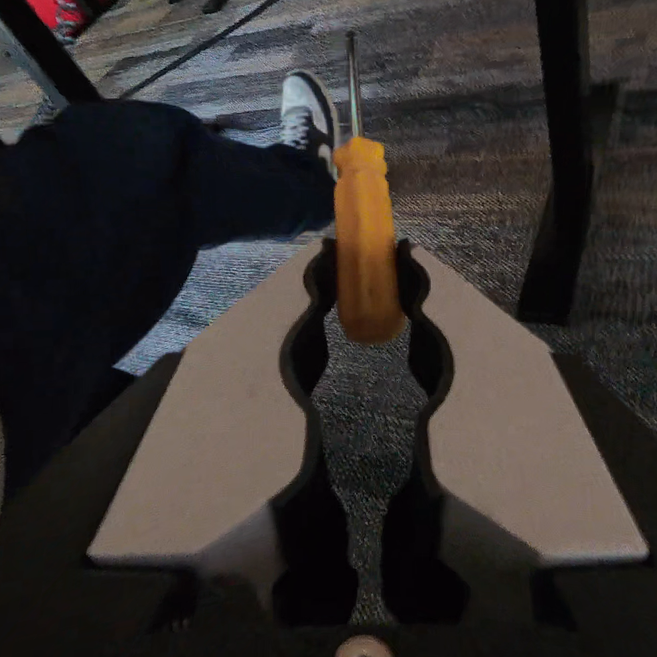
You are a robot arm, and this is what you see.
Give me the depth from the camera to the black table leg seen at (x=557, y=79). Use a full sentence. The z-distance from the camera to the black table leg seen at (x=557, y=79) is 68.4 cm.
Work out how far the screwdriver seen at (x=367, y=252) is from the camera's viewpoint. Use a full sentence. In this image, the depth of the screwdriver seen at (x=367, y=252) is roughly 13.6 cm.
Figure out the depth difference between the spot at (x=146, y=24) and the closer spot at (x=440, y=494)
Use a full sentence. How much farther the spot at (x=146, y=24) is than the spot at (x=440, y=494) from the camera: 238.6 cm.
